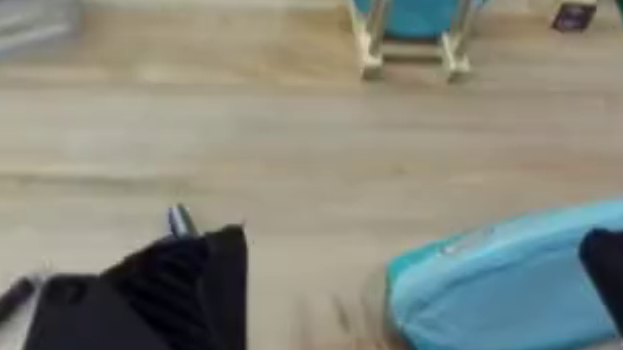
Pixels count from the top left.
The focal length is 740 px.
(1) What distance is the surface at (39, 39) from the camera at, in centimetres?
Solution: 55.8 cm
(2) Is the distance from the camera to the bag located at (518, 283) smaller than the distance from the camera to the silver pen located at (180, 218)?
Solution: Yes
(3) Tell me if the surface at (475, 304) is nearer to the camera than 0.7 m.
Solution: Yes
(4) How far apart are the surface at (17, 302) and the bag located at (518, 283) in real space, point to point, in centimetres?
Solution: 28.3 cm
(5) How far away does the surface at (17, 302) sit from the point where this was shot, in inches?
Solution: 16.7 in
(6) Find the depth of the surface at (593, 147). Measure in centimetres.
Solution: 56.6 cm
